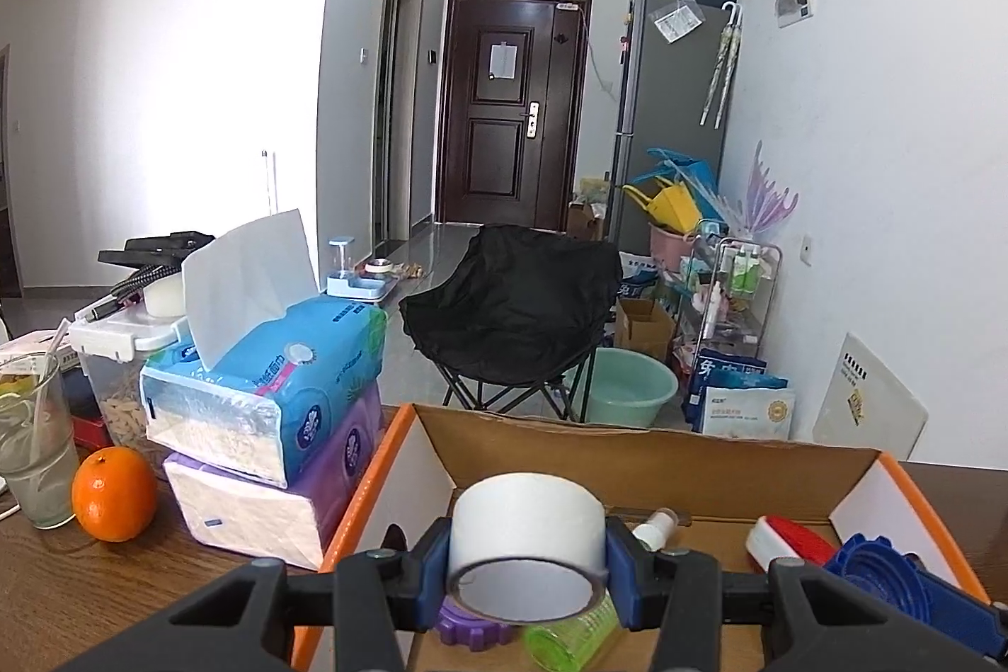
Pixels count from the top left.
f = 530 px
Along the camera's depth axis, the tape roll relative to the orange @ <113, 488> is closer.
The orange @ <113, 488> sits, compared with the tape roll, to the left in the photo.
To place the cardboard box @ <435, 452> at the orange @ <113, 488>, the robot would have to move it horizontally to the left in the image.
